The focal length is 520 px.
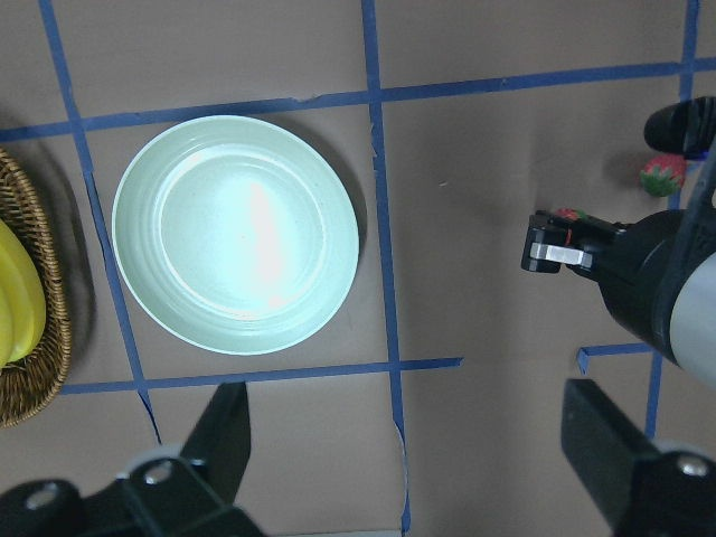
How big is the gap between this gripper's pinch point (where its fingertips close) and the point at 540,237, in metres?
0.180

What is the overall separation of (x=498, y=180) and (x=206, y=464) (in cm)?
36.2

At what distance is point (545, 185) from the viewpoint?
425 mm

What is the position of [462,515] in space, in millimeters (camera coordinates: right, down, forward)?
(98, 255, 536)

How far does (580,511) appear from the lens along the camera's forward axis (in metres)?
0.534

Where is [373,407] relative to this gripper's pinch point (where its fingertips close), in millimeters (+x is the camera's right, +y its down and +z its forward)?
(-6, 95, 336)

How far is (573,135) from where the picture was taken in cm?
41.2

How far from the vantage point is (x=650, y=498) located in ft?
0.292

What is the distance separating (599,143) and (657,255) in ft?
0.633

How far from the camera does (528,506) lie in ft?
1.744

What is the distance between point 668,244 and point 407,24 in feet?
0.808

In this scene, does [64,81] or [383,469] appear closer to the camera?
[64,81]

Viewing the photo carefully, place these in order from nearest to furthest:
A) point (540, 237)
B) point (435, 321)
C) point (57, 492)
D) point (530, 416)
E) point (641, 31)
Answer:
point (57, 492) < point (540, 237) < point (641, 31) < point (435, 321) < point (530, 416)

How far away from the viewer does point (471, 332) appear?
0.469 meters

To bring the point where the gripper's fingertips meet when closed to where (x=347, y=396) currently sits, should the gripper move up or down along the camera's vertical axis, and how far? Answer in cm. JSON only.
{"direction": "down", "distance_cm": 8.3}

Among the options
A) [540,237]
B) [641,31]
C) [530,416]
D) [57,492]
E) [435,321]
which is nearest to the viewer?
[57,492]

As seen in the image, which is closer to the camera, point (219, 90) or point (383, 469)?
point (219, 90)

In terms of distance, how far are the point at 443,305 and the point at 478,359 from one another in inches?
2.49

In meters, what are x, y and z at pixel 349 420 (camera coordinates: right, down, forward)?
(-0.017, 0.147, 0.500)

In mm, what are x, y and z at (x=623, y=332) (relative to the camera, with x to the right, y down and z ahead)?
(229, 59, 467)

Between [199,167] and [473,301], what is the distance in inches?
10.06

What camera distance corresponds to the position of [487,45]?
391mm

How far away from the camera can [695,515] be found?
8.2 cm

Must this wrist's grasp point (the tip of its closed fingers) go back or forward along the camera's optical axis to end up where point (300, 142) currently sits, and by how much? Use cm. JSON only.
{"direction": "forward", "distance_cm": 23.5}

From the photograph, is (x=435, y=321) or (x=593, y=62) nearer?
(x=593, y=62)

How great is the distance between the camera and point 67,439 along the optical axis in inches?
20.11

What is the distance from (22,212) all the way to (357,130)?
27.6 cm
